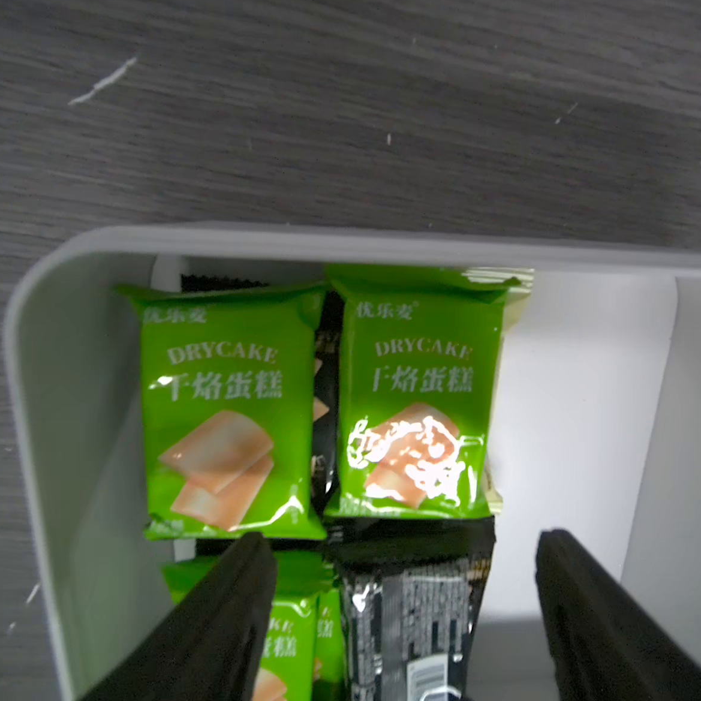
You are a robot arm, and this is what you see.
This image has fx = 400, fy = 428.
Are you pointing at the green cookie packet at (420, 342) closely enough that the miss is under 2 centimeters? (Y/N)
N
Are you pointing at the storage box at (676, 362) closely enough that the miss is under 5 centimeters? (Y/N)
N
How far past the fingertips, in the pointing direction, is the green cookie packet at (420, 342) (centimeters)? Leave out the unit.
3.4
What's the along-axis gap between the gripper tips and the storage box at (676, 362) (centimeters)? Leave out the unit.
6.5
